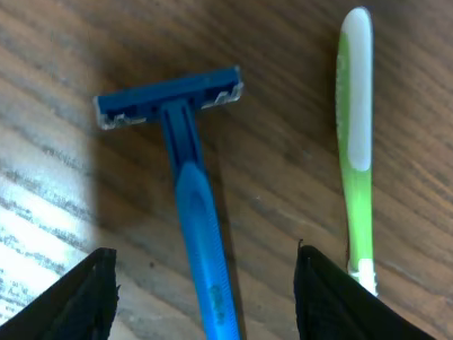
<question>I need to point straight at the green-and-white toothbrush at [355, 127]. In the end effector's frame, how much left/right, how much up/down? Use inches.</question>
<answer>Right 2.0 inches, up 1.0 inches.</answer>
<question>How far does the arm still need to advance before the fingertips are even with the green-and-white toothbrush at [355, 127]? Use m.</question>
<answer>About 0.034 metres.</answer>
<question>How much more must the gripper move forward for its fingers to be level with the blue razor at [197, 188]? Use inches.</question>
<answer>About 0.6 inches.</answer>
